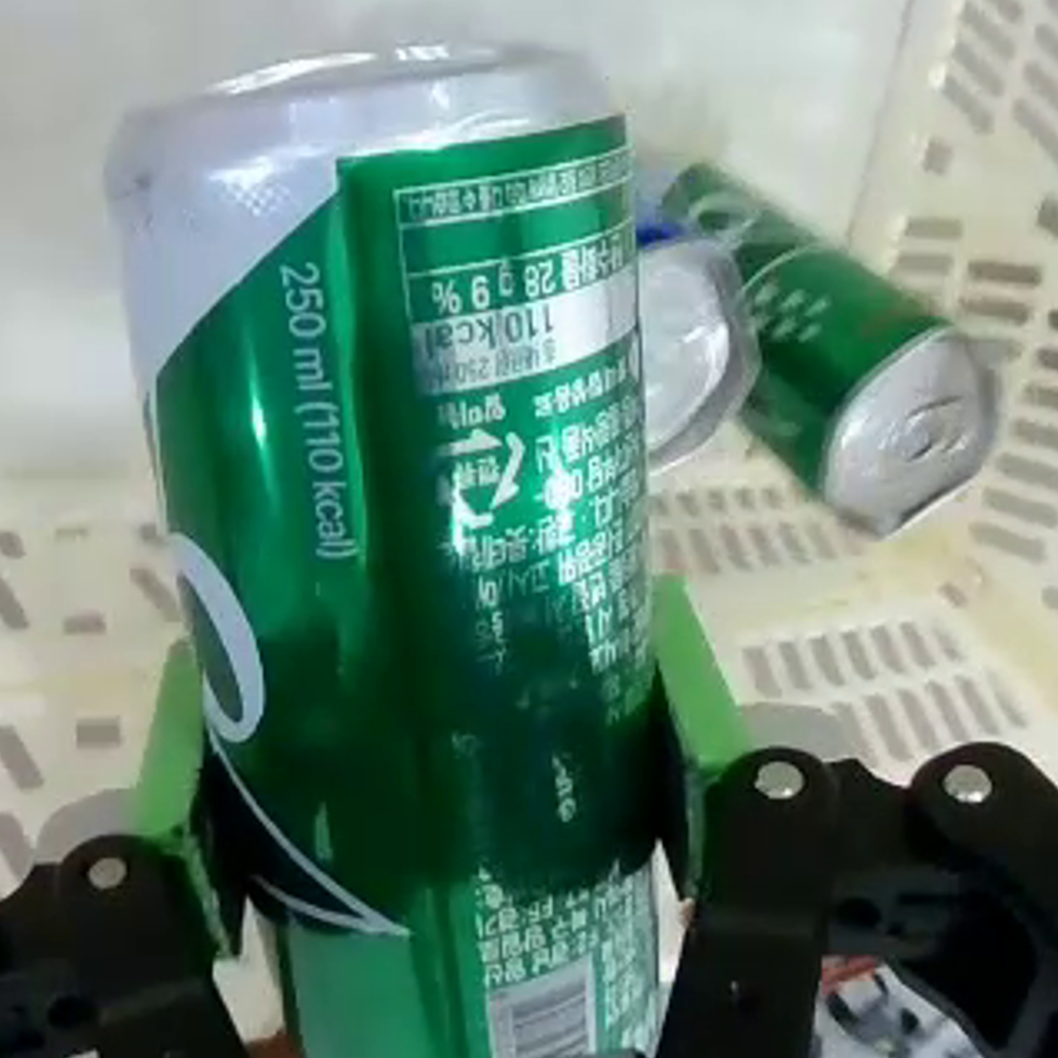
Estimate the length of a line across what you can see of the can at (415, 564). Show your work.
Physical size ≈ 4.7 cm
Edge pixels: (186, 601), (643, 529)
Size in the image = sqrt((643 - 186)^2 + (601 - 529)^2) = 463 px
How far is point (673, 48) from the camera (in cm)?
34.1
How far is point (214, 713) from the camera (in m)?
0.123
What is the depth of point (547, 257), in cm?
10.7
